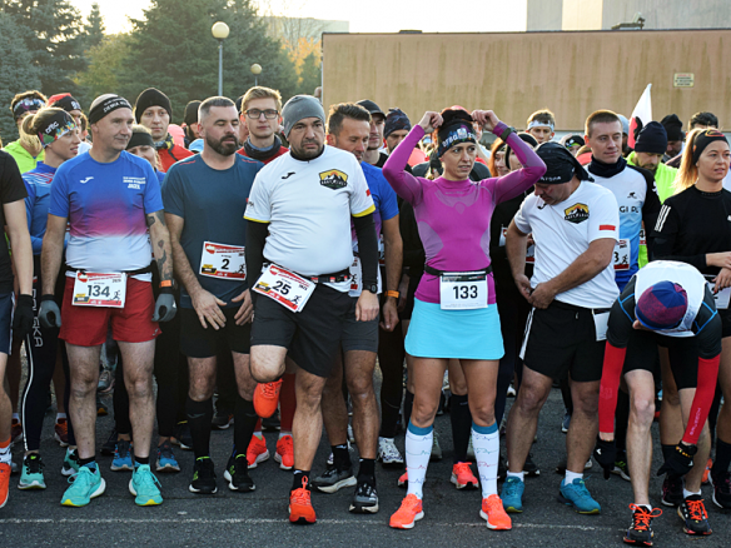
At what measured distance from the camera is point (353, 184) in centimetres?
416

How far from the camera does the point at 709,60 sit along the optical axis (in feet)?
75.1

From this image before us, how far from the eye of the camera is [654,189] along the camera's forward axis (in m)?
5.05

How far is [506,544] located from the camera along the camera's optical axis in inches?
151

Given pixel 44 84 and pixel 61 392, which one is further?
pixel 44 84

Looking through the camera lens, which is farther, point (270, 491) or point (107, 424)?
point (107, 424)

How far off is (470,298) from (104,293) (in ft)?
6.70

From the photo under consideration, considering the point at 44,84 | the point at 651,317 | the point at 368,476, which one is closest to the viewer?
the point at 651,317

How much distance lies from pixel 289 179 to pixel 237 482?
1.85 metres

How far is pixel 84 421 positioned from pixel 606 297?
10.1 feet

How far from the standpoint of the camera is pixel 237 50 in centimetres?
3900

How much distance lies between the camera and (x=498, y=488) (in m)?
4.65

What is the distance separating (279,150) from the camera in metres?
4.90

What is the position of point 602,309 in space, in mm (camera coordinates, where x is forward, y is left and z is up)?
(4314, -1327, -200)

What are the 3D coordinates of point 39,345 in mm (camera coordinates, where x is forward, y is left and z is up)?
(4678, 1996, -440)

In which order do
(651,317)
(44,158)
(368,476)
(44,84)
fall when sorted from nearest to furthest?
(651,317) < (368,476) < (44,158) < (44,84)

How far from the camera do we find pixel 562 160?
4.27m

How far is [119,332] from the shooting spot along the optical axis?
442 centimetres

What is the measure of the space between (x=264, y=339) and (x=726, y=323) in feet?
8.50

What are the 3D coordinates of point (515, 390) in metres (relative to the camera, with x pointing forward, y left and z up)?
(7.02, -1.37, -1.07)

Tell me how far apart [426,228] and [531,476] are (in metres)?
1.82

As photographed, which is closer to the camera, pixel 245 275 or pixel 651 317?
pixel 651 317

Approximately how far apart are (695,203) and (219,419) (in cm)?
369
